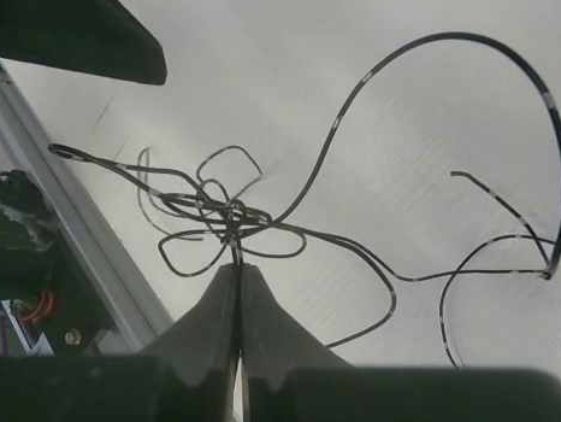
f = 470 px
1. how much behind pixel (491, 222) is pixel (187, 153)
9.5 centimetres
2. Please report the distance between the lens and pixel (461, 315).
24.9 centimetres
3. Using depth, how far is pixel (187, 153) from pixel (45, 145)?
17.6 centimetres
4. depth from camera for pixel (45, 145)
42.6 centimetres
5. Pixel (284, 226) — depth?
30.0 centimetres
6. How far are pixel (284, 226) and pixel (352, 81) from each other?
9.7 centimetres
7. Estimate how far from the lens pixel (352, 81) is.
28.7 centimetres
